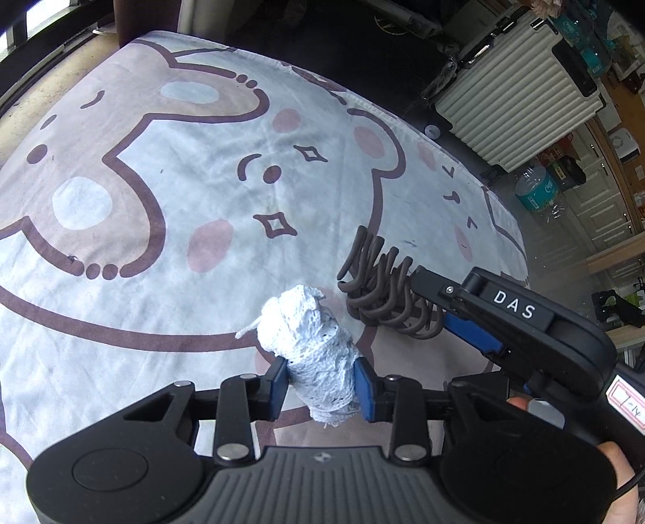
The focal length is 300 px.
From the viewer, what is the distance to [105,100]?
202 mm

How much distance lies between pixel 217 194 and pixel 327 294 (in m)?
0.123

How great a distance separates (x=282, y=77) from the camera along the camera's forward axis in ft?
0.992

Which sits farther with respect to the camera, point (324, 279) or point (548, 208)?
point (548, 208)

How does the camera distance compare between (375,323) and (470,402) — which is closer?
(470,402)

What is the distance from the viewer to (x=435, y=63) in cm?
51.9

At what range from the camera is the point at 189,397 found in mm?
85

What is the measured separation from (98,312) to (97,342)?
2.0 centimetres

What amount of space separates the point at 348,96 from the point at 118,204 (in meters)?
0.314

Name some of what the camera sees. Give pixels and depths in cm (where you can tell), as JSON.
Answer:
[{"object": "handwritten label", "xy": [629, 407]}, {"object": "ribbed white suitcase", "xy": [520, 76], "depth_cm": 48.9}, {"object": "bear-print blanket", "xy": [169, 210], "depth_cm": 20.5}, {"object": "water bottle", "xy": [538, 189]}]

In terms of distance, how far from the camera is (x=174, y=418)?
0.072m

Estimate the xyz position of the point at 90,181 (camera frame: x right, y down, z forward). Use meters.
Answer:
(-0.190, -0.093, 0.181)

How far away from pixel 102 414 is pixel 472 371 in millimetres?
344

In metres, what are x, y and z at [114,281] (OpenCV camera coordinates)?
(-0.144, -0.009, 0.173)

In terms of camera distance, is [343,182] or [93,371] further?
[343,182]

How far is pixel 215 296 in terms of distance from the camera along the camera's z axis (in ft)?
0.665

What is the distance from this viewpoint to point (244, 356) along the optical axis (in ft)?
0.653

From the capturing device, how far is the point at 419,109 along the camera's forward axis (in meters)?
0.662
